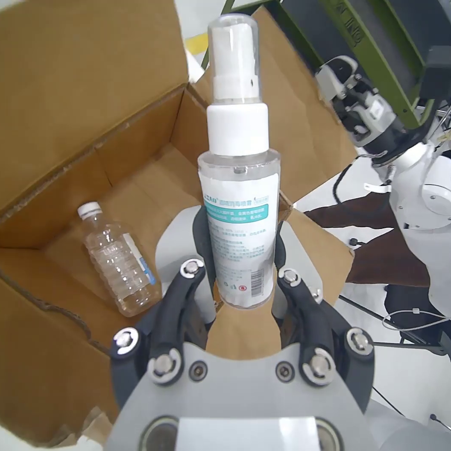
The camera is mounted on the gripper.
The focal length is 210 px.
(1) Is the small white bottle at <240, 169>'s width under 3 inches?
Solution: yes
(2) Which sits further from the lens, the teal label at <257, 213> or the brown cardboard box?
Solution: the brown cardboard box
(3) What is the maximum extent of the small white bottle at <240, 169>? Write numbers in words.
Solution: six inches
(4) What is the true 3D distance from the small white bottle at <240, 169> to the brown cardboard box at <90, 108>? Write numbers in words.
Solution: eight inches
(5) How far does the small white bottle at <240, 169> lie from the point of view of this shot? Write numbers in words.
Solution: three inches
